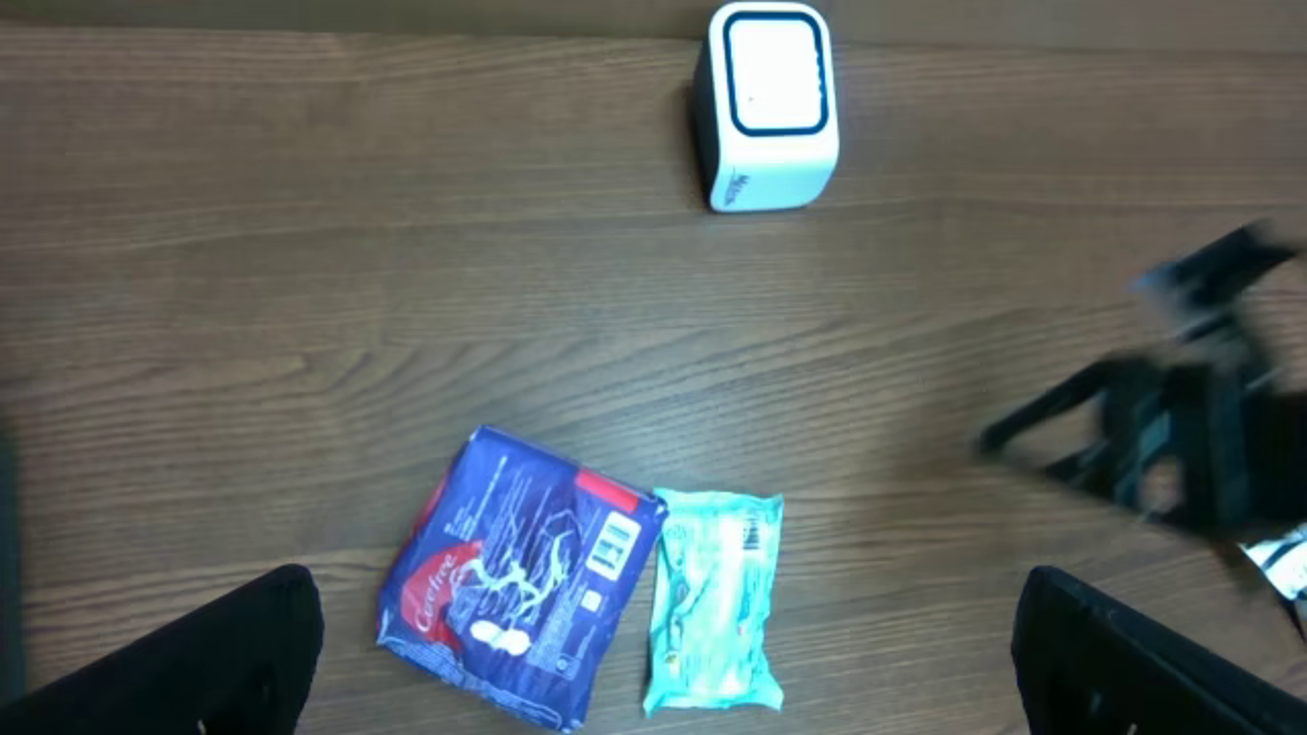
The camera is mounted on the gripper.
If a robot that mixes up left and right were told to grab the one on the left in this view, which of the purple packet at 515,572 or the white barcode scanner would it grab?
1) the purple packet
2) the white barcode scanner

2) the white barcode scanner

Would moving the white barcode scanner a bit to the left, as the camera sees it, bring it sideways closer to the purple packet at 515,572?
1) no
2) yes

2) yes

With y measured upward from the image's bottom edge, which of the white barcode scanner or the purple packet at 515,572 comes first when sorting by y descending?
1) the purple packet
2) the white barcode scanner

2) the white barcode scanner

